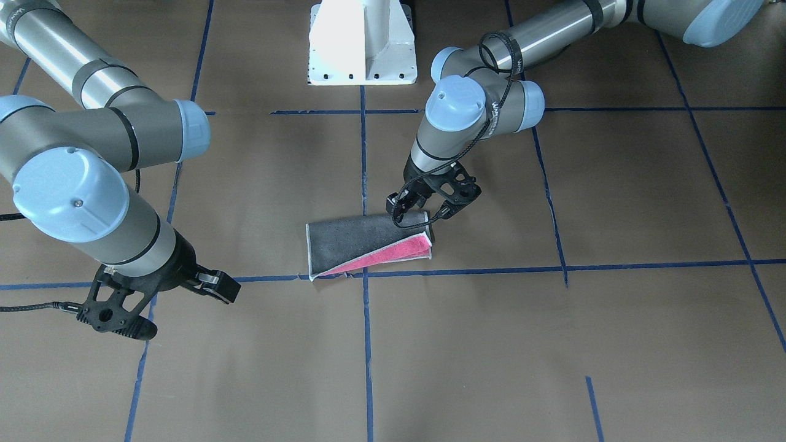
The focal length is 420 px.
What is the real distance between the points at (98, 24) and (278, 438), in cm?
108.2
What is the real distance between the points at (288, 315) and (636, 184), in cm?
80.1
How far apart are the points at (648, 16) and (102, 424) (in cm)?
117.2
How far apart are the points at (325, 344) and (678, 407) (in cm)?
64.2
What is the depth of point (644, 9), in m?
0.746
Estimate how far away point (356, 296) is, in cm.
81.7
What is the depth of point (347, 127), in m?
0.972
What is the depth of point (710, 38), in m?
0.679
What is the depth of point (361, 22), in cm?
92.7
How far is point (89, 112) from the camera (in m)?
0.455
